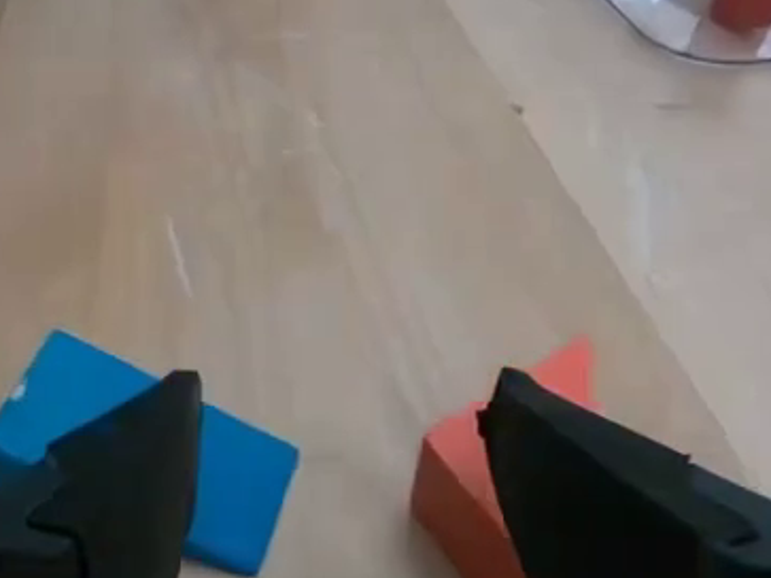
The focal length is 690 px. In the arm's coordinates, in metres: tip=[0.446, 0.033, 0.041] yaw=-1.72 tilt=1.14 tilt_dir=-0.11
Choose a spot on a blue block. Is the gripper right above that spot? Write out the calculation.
Blue block: at (81, 381)
Where the gripper would land: (358, 522)
Gap right in the picture ≈ -0.054 m
Gap up in the picture ≈ 0.020 m
Picture right, in the arm's axes = (cos(yaw), sin(yaw)) = (cos(-1.72), sin(-1.72)) = (-0.149, -0.989)
Picture up, in the arm's axes = (-sin(yaw), cos(yaw)) = (0.989, -0.149)
Move = gap right × picture right + gap up × picture up = -0.054 × (-0.149, -0.989) + 0.020 × (0.989, -0.149) = (0.028, 0.050) m
New position = tip + move = (0.446, 0.033) + (0.028, 0.050) = (0.474, 0.083) m
Distance to move = √(0.028² + 0.050²) = 0.057 m
Lined up (within 0.02 m)? 0.057 ≥ 0.02, so no
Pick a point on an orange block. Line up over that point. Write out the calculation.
Orange block: at (455, 506)
Where the gripper would land: (358, 522)
Gap right in the picture ≈ 0.018 m
Gap up in the picture ≈ -0.004 m
Picture right, in the arm's axes = (cos(yaw), sin(yaw)) = (cos(-1.72), sin(-1.72)) = (-0.149, -0.989)
Picture up, in the arm's axes = (-sin(yaw), cos(yaw)) = (0.989, -0.149)
Move = gap right × picture right + gap up × picture up = 0.018 × (-0.149, -0.989) + (-0.004) × (0.989, -0.149) = (-0.007, -0.017) m
New position = tip + move = (0.446, 0.033) + (-0.007, -0.017) = (0.439, 0.016) m
Distance to move = √((-0.007)² + (-0.017)²) = 0.018 m
Lined up to begin with (within 0.02 m)? 0.018 < 0.02, so yes
